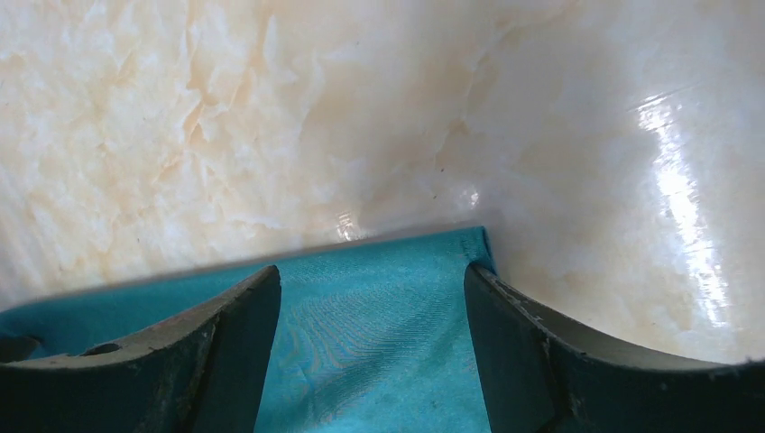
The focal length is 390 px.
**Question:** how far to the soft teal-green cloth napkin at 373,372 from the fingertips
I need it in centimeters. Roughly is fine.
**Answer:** about 7 centimeters

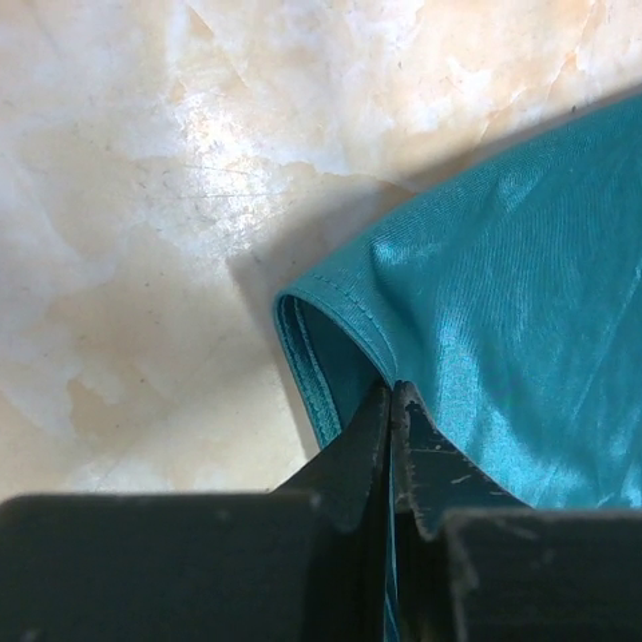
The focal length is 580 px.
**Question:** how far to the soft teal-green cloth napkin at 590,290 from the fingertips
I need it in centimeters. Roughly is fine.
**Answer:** about 12 centimeters

